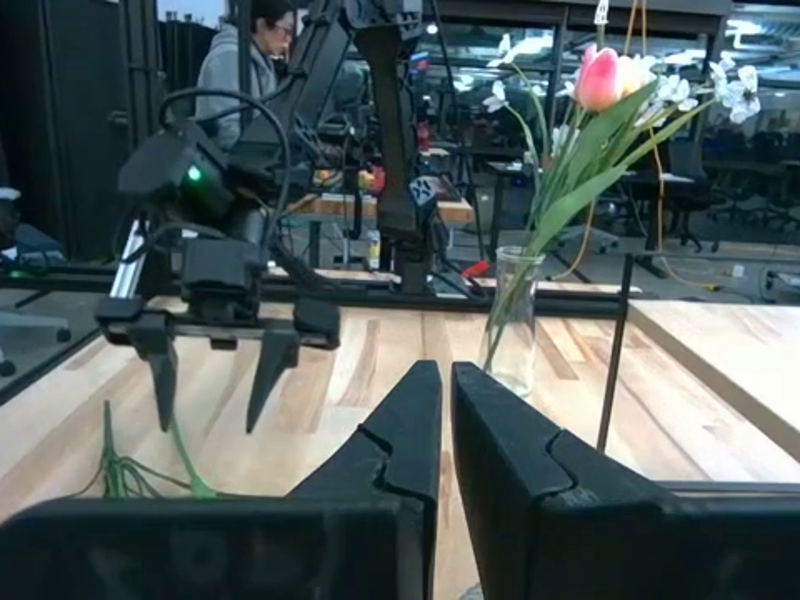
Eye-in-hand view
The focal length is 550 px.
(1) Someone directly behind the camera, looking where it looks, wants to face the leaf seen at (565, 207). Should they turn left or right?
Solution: Right.
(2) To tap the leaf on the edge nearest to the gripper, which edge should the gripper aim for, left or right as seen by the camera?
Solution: Left.
